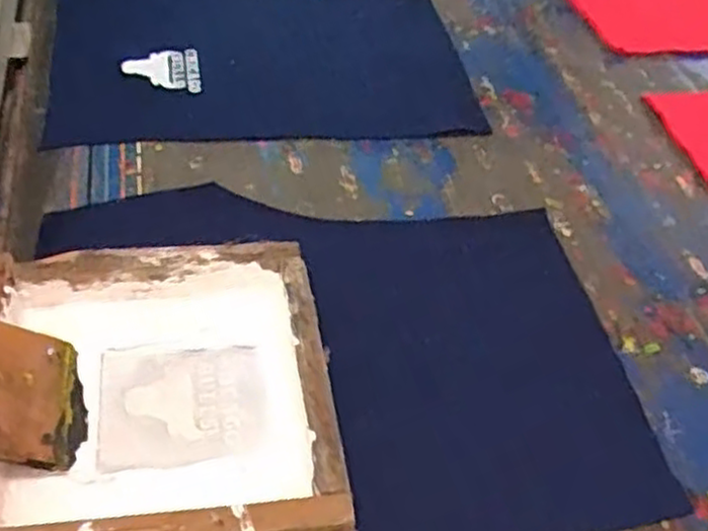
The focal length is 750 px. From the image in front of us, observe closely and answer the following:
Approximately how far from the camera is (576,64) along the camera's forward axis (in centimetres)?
96.7

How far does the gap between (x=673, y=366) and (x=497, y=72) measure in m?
0.42

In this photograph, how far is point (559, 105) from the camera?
2.957ft

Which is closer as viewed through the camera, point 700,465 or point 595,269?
point 700,465

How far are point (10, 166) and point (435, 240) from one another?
432 mm

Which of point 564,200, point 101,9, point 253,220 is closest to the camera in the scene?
point 253,220

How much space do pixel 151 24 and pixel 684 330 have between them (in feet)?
2.10

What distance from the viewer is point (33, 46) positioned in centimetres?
83.7

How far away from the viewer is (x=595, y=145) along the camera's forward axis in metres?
0.85

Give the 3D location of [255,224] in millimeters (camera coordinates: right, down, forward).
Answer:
(-95, -40, 710)

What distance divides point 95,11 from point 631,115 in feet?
2.11

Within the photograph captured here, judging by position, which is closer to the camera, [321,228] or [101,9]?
[321,228]

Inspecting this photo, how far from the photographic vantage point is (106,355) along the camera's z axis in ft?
1.88

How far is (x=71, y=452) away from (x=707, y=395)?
50.5cm

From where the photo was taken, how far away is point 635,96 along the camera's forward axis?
0.93 meters

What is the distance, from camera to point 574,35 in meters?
1.01

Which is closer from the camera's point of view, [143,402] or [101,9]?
[143,402]

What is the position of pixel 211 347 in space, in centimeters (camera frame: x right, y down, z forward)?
(-11.7, 6.5, 59.8)

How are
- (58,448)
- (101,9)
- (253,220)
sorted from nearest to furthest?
(58,448) < (253,220) < (101,9)

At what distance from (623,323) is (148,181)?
0.46 metres

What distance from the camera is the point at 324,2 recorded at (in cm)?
97.2

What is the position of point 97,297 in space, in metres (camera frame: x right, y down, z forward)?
(-0.212, 0.026, 0.600)

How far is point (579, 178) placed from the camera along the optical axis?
80.6 centimetres
